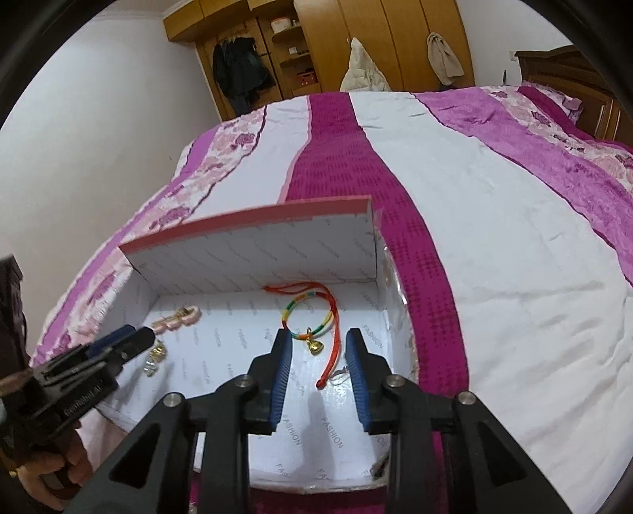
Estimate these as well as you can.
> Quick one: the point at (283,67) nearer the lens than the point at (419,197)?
No
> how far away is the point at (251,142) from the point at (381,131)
The distance is about 19.0 inches.
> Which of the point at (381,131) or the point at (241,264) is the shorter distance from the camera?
The closer one is the point at (241,264).
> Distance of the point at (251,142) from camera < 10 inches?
No
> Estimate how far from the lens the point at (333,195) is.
I'd say 13.2 inches.
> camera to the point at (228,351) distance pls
Depth: 7.2 inches.
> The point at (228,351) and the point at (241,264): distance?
3.0 inches or so.
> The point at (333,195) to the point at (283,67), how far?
The distance is about 109.7 inches.
